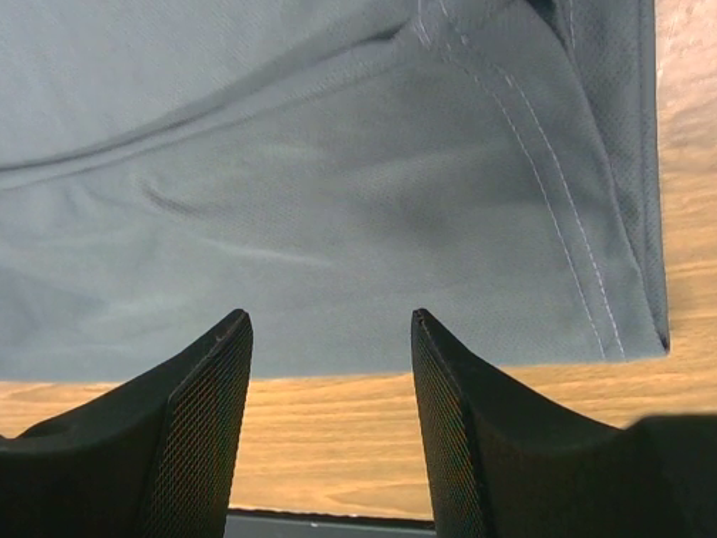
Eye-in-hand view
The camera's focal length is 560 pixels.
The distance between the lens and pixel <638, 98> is 14.4 cm.
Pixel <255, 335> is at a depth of 24.3 cm.
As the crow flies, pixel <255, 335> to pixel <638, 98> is 17.1 cm.
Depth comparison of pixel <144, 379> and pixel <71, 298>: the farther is pixel <71, 298>.
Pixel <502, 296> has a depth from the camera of 19.5 cm.
